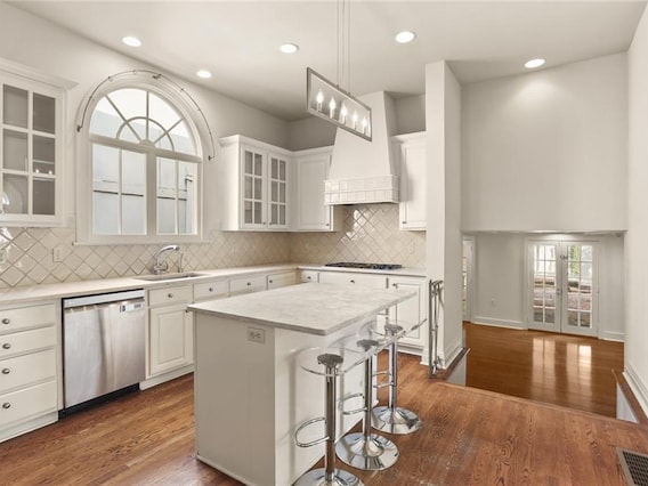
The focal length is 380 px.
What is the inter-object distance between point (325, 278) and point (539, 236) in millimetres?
3959

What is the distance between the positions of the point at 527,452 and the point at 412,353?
188 centimetres

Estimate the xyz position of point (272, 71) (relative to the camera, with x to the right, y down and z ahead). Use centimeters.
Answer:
(-54, -179, 395)

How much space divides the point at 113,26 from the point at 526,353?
579cm

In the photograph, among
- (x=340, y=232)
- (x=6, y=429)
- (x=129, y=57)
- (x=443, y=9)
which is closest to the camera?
(x=6, y=429)

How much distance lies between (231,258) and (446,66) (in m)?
3.17

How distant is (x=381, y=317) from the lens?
415 cm

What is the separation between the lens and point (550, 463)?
87.8 inches

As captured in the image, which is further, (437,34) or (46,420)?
(437,34)

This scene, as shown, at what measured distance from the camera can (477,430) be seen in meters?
2.57

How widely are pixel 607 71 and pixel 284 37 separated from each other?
3023 millimetres

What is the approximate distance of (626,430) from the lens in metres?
2.59

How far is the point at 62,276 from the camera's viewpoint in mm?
3053

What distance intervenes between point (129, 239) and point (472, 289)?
565 cm

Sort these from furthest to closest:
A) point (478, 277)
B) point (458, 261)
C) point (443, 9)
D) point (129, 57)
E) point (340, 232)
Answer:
point (478, 277)
point (340, 232)
point (458, 261)
point (129, 57)
point (443, 9)

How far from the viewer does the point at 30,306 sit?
7.86ft

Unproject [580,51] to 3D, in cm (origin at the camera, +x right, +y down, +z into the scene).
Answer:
(233, -175, 358)

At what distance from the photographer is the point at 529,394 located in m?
3.91

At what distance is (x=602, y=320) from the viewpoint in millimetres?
5911

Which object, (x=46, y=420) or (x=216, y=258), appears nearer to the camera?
(x=46, y=420)

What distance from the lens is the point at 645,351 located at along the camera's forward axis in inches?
114

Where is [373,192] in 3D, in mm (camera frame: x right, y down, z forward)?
(561, -580, 4382)

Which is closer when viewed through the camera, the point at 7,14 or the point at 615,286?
the point at 7,14
